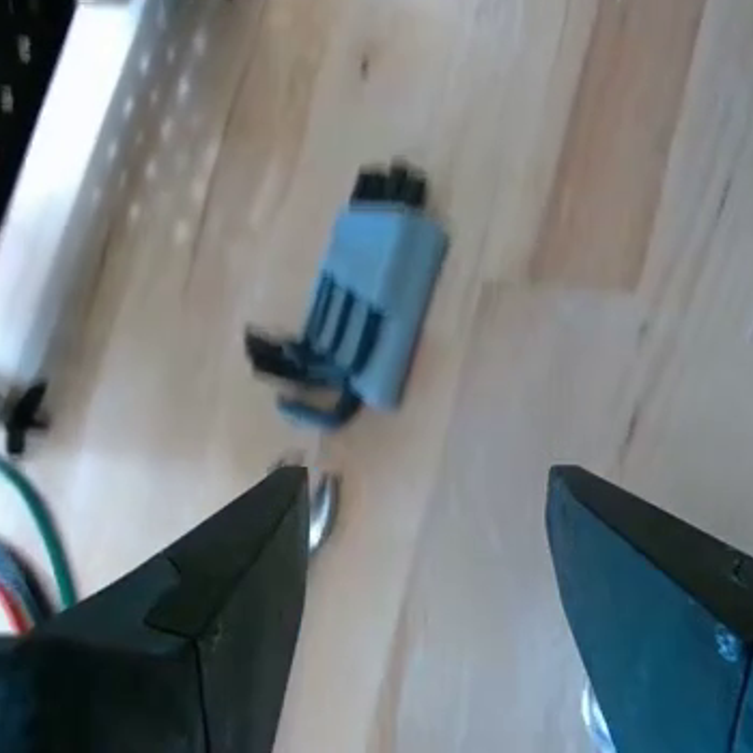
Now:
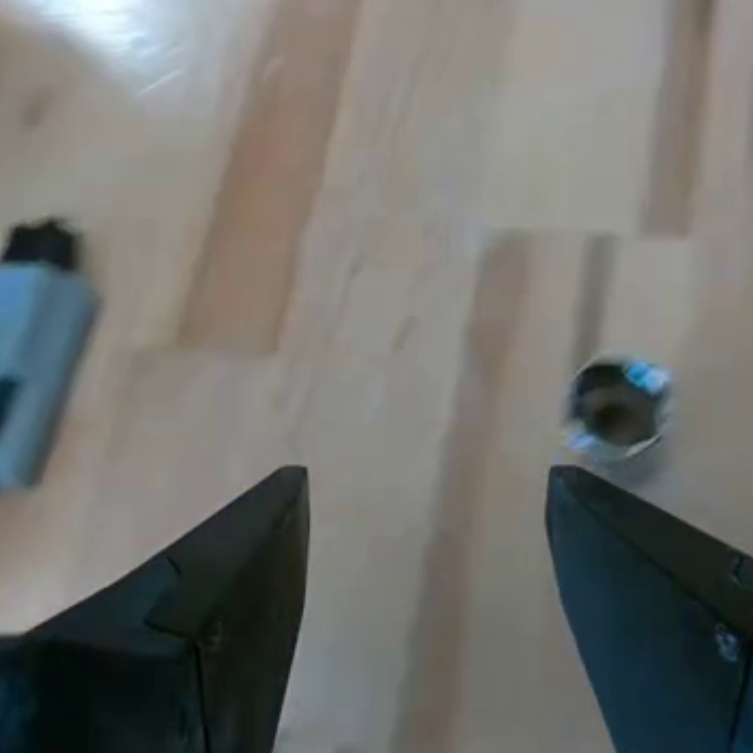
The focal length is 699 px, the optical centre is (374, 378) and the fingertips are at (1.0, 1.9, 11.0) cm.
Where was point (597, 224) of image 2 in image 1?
out of view
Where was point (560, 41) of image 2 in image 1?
out of view
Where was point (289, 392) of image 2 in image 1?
[653, 322]
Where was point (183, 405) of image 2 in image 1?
[540, 334]
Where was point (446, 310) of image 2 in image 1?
out of view
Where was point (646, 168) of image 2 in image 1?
out of view
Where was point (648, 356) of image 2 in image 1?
out of view
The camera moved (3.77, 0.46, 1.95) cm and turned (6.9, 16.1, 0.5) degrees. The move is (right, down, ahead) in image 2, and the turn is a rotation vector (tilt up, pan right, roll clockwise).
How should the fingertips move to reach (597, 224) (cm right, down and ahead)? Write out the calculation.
Same point in image 1: out of view, so can't triangulate
Depth by eye ≈ 14.7 cm
Right of the camera = (x - centre x) · depth / focal length = (597 - 374) · 14.7 / 699 = 4.7 cm
Down from the camera = (y - centre y) · depth / focal length = (224 - 378) · 14.7 / 699 = -3.2 cm
From the fingertips = (right, down, depth) - fingertips = (4.7, -3.2, 14.7) - (1.0, 1.9, 11.0) = (3.7, -5.1, 3.7) cm
Between the fingers? no
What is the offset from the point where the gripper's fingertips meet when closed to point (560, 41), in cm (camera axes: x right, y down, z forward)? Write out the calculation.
Same point in image 1: out of view, so can't triangulate
Depth by eye ≈ 16.3 cm
Right of the camera = (x - centre x) · depth / focal length = (560 - 374) · 16.3 / 699 = 4.3 cm
Down from the camera = (y - centre y) · depth / focal length = (41 - 378) · 16.3 / 699 = -7.9 cm
From the fingertips = (right, down, depth) - fingertips = (4.3, -7.9, 16.3) - (1.0, 1.9, 11.0) = (3.3, -9.8, 5.3) cm
Between the fingers? no
